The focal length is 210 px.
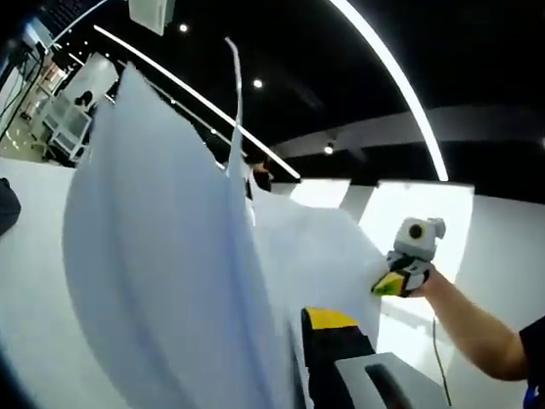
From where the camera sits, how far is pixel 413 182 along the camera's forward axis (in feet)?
8.946

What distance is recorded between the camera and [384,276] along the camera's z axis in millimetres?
221

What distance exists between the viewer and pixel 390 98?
1.884 m

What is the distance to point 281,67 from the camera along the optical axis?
237.7 cm

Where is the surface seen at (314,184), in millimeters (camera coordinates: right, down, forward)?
(979, -471, 4742)

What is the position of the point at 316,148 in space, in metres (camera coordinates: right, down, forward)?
(0.802, -1.043, 3.658)

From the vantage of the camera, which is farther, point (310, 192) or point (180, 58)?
point (310, 192)

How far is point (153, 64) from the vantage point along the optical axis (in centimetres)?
295.7

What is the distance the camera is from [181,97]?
170.48 inches

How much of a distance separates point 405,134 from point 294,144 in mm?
2269

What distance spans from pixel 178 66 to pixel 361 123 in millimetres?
3571

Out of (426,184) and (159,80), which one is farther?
(159,80)

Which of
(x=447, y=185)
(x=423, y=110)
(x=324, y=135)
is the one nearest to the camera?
(x=423, y=110)

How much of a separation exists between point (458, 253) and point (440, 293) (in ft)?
8.093

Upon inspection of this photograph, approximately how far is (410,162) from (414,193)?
0.473 meters

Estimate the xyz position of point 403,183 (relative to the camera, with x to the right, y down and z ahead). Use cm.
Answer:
(213.2, -36.3, 287.8)

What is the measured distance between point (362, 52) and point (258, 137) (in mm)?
3178

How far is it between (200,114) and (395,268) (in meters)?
5.642

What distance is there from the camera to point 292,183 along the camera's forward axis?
553.1 cm

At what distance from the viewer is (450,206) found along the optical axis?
2.036m

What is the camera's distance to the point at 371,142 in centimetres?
265.1

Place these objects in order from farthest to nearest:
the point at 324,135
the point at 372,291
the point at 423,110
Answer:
1. the point at 324,135
2. the point at 423,110
3. the point at 372,291

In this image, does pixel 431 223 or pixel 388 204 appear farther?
pixel 388 204
